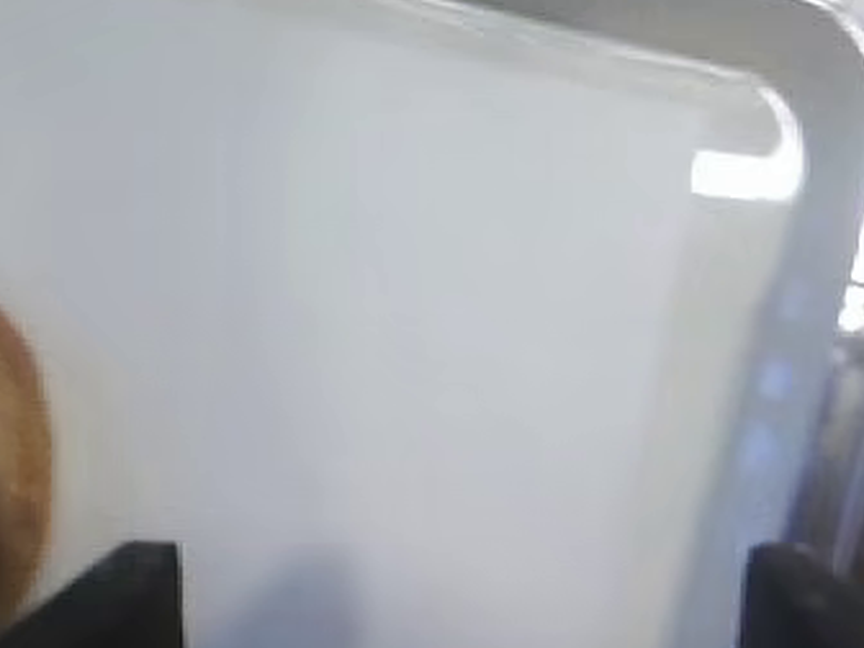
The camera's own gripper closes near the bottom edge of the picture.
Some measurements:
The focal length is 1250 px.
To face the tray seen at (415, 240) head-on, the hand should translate 10 millimetres left and 3 millimetres up.
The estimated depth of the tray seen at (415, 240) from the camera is 248 millimetres.
